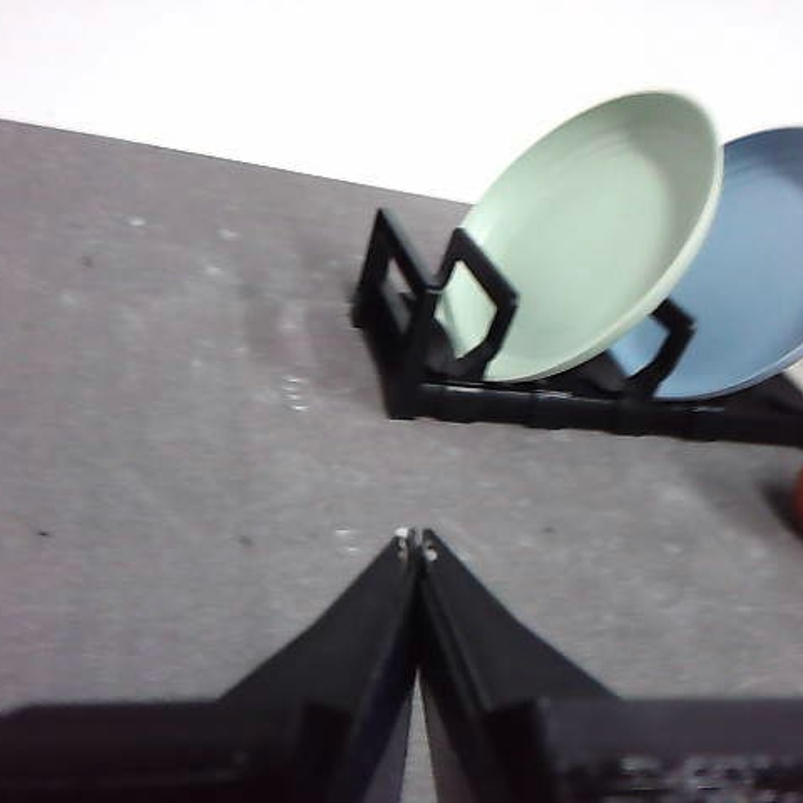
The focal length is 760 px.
How far in the gripper's pointing direction does the blue plate located at (x=780, y=268) lie beyond the fingertips? Roughly is fine.
36 cm from the fingertips.
Question for the scene: gripper goes 40 cm ahead in its facing direction — is the rack located at (x=430, y=383) still beyond it?
no
Relative to my gripper, is the blue plate located at (x=780, y=268) on the left or the right?
The blue plate located at (x=780, y=268)? right.
Sighting down the gripper, is the rack located at (x=430, y=383) within 2.9 cm of that line?
no
